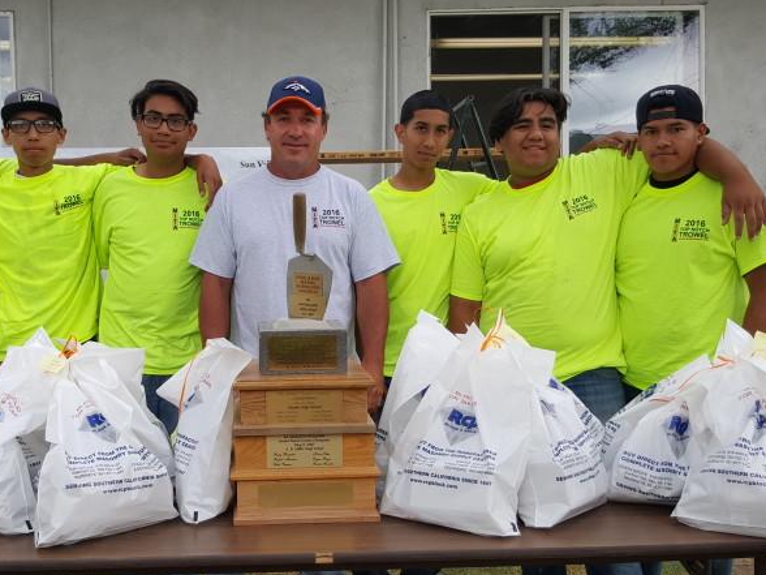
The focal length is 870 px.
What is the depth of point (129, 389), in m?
2.020
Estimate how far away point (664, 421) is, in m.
2.006
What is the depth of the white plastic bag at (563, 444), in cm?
193.1
